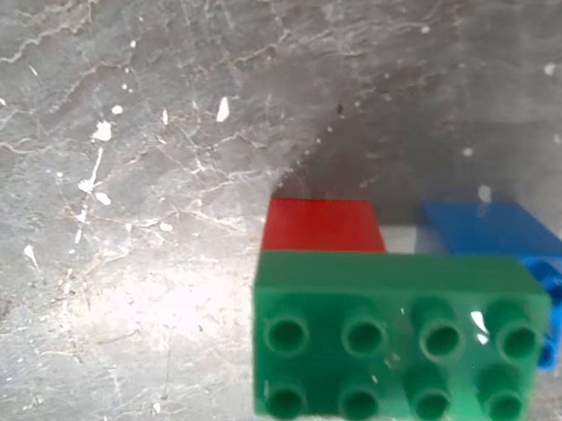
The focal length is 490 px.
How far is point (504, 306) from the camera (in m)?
0.10
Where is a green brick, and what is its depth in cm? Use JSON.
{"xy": [367, 345], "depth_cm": 10.3}
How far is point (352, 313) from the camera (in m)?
0.10
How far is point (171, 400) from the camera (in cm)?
18.5
